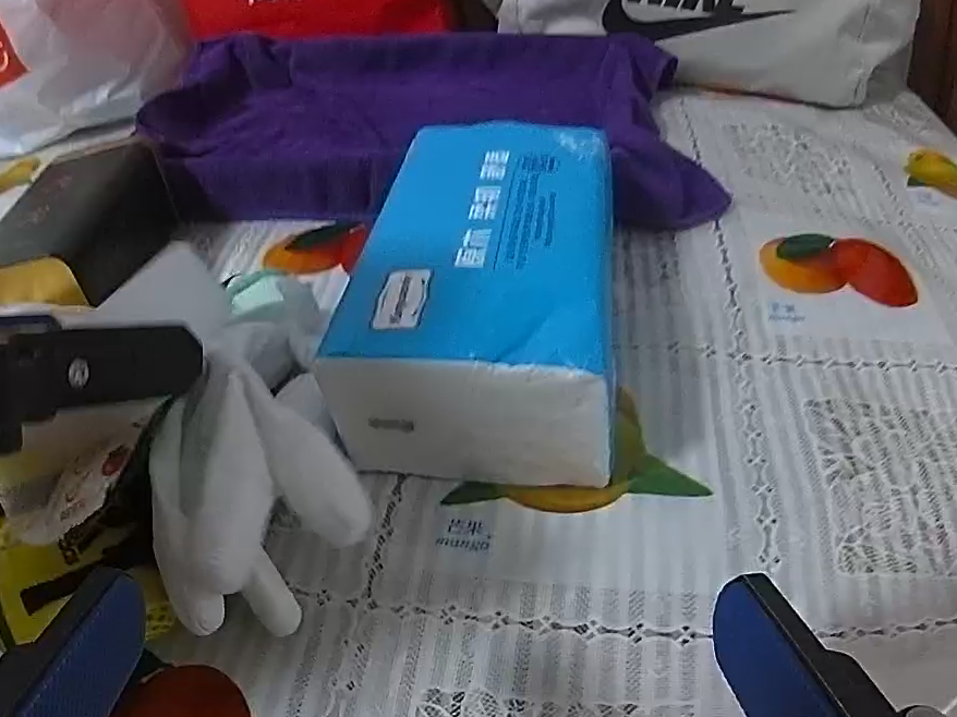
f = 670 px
[request] To centre the purple towel at <267, 125> in the photo, should the camera be panned left or right?
[reply] left
[request] Suppose someone pokes the purple towel at <267, 125> so it slides left in the picture; does it go toward the centre or away from the centre of the frame?
[reply] away from the centre
